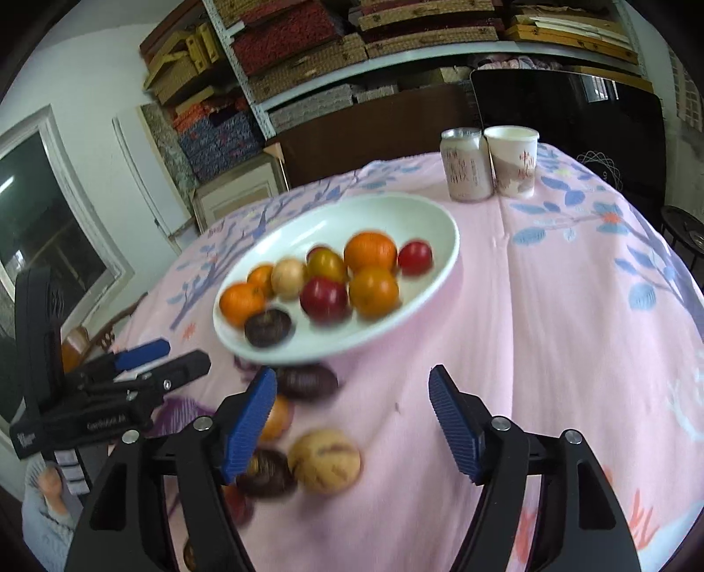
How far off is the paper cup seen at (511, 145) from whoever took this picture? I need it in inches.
Somewhere near 9.2 in.

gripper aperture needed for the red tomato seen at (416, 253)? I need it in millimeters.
roughly 29 mm

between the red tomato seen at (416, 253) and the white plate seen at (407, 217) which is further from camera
The white plate is further.

